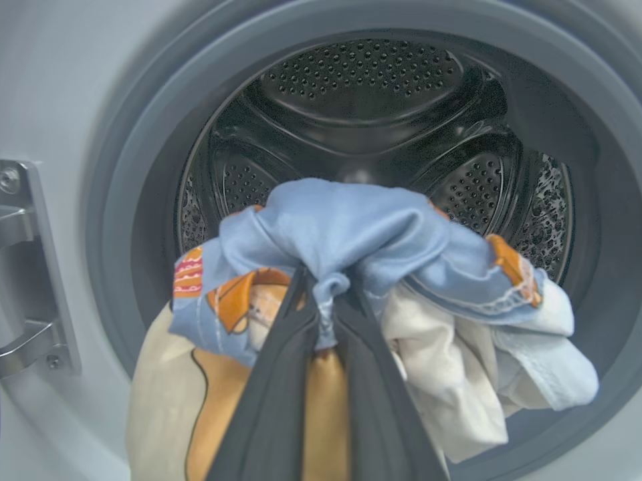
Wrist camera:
Q: In this photo, does pixel (45, 310) lie less than 43 centimetres from the point the shot was taken from?
A: Yes
Q: Of the two, pixel (130, 356) and pixel (116, 85), which one is farther back?
A: Pixel (130, 356)
Q: From this vantage point, how far off is pixel (346, 131)? Answer in cm.
A: 46.6 centimetres
Q: need distance pixel (346, 131) to pixel (130, 356)
Answer in cm.
A: 37.5 centimetres
Q: How much is the distance from pixel (476, 161) to pixel (116, 85)? Answer in cm.
A: 46.2 centimetres
